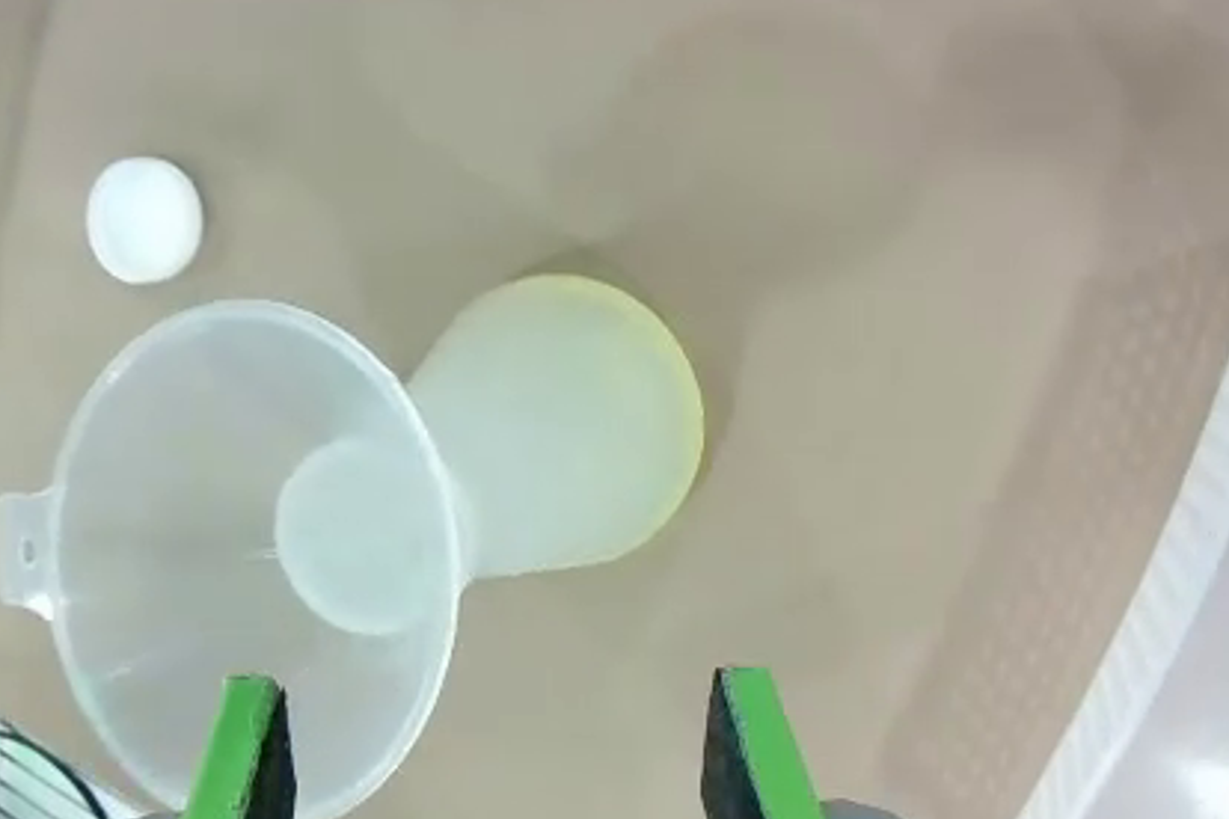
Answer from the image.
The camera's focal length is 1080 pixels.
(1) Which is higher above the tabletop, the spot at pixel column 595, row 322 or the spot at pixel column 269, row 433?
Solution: The spot at pixel column 269, row 433
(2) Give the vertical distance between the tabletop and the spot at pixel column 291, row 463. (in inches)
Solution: About 6.6 inches
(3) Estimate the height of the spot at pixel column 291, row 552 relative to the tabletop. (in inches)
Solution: About 6.6 inches
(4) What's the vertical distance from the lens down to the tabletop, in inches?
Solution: About 14.8 inches
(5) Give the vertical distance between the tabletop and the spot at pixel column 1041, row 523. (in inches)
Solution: About 0.0 inches
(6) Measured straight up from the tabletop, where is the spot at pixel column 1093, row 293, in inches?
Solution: About 0.0 inches
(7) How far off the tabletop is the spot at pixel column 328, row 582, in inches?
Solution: About 6.6 inches
